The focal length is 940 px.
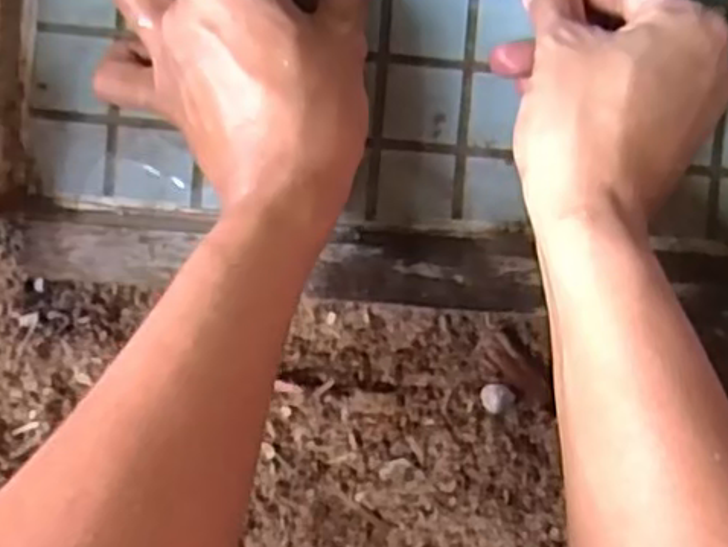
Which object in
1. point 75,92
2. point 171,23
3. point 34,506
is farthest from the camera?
point 75,92

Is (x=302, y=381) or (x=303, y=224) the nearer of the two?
(x=303, y=224)

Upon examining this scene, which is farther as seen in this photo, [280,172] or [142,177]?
[142,177]

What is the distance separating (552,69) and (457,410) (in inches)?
7.08

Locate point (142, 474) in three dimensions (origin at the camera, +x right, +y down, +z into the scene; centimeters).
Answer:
(-6.5, 5.9, 27.5)

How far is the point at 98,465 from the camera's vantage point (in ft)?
0.900

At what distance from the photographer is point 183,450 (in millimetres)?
286

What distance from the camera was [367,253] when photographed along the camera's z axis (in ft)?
1.474

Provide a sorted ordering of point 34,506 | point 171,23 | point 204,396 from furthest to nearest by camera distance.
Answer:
point 171,23, point 204,396, point 34,506

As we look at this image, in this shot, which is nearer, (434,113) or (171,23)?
(171,23)

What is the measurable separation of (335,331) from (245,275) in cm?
16.5

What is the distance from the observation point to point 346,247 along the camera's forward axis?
1.471 ft

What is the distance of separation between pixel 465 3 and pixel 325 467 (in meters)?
0.236

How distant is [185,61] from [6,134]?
4.39 inches

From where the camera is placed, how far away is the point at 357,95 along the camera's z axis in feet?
1.261

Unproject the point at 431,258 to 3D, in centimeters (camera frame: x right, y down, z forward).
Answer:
(3.3, -0.7, 44.9)

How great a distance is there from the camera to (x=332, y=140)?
0.367 m

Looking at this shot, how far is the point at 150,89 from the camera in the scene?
41.8 centimetres

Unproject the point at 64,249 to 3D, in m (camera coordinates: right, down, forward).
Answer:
(-0.141, -0.011, 0.448)

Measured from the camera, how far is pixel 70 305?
48.4cm

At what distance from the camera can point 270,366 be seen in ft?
1.113

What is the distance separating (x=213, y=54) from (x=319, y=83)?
4.3 cm

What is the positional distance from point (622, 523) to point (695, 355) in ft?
0.209
